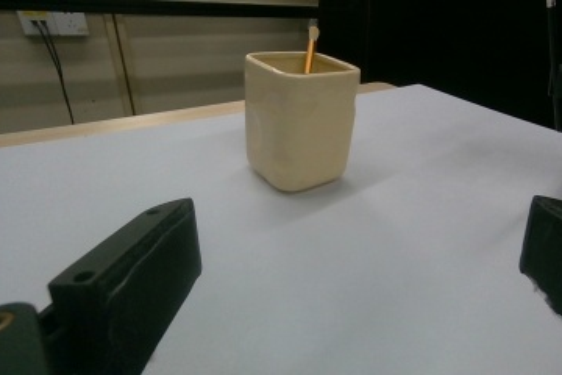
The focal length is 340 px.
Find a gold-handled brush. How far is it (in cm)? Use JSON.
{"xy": [313, 32], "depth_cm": 32.8}
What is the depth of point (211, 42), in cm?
146.8
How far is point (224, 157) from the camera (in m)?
0.364
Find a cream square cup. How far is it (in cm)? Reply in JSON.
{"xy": [300, 105], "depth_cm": 26.4}
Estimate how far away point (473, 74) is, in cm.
118.3
